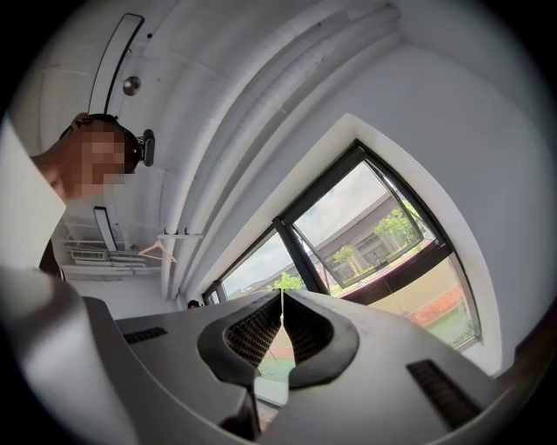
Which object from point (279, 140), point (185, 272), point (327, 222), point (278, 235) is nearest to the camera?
point (279, 140)

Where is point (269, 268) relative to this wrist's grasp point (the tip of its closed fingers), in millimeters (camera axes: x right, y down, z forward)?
(-117, 433, 1274)

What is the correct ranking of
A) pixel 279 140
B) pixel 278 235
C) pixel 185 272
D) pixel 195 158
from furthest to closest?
1. pixel 185 272
2. pixel 278 235
3. pixel 279 140
4. pixel 195 158

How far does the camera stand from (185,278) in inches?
75.46

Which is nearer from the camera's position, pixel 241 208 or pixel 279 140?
pixel 279 140

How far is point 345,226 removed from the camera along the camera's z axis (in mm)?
1039

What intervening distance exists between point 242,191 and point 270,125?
55.1 centimetres

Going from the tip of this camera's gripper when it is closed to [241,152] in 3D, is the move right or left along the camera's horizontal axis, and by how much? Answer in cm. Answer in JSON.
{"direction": "left", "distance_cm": 24.0}

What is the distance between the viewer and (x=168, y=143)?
1245mm

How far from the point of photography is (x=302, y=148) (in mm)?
735

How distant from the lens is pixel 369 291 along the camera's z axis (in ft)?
2.266

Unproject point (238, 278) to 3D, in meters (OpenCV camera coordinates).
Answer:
(-0.584, 0.758, 1.711)

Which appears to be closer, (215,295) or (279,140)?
(279,140)

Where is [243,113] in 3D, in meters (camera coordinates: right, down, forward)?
(-0.219, -0.648, 0.617)

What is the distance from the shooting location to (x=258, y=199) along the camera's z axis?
3.130 ft

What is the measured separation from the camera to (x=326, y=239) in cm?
112.2

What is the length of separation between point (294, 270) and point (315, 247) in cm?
29.6

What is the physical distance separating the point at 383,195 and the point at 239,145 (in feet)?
3.507

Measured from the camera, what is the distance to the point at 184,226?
109.2cm

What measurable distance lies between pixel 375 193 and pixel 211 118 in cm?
115.5

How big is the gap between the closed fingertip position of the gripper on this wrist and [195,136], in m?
0.827

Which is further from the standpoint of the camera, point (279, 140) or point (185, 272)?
point (185, 272)

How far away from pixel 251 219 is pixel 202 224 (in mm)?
503

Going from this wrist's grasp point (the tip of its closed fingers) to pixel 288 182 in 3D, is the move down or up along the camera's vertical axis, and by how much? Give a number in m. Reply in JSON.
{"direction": "up", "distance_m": 0.336}

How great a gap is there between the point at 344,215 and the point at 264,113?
0.903 m

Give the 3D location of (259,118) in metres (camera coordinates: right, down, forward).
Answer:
(-0.117, -0.593, 0.615)

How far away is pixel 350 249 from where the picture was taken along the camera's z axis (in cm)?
101.1
